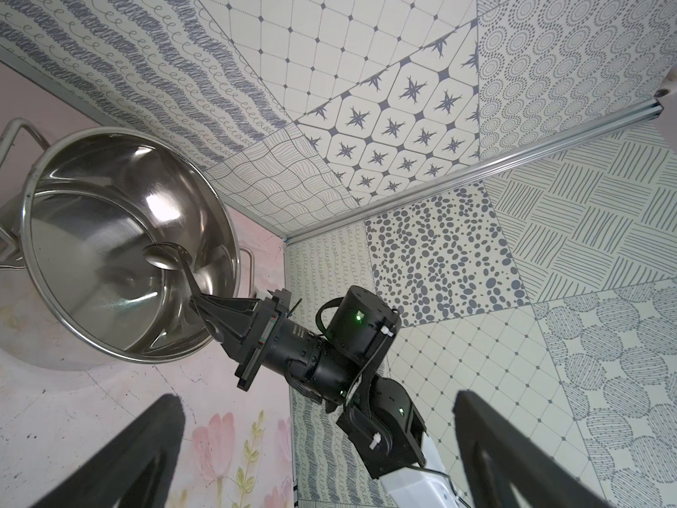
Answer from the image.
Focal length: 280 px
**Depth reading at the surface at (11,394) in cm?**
Around 29.5 cm.

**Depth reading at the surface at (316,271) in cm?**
Around 93.0 cm.

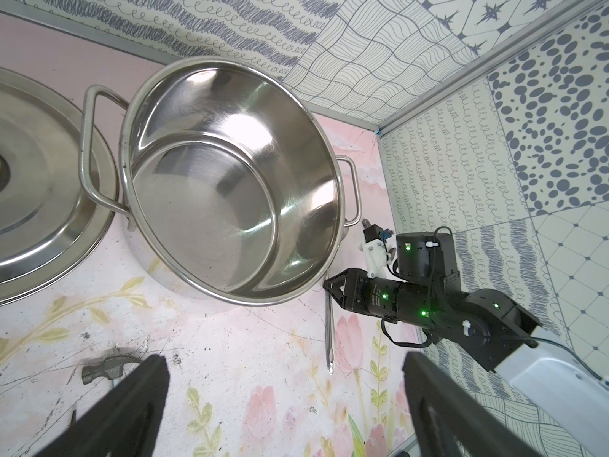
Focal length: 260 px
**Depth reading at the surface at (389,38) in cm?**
Around 50.4 cm.

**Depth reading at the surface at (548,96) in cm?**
Around 54.3 cm.

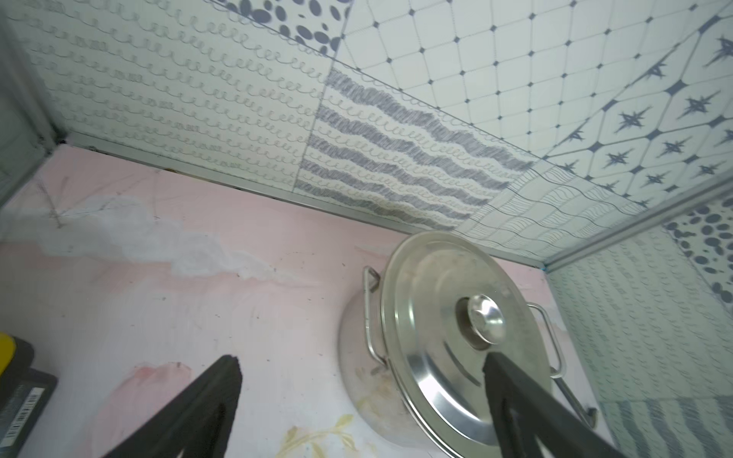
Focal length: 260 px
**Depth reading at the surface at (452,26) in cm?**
Around 31.9 cm.

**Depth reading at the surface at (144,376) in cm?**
Around 30.8 cm.

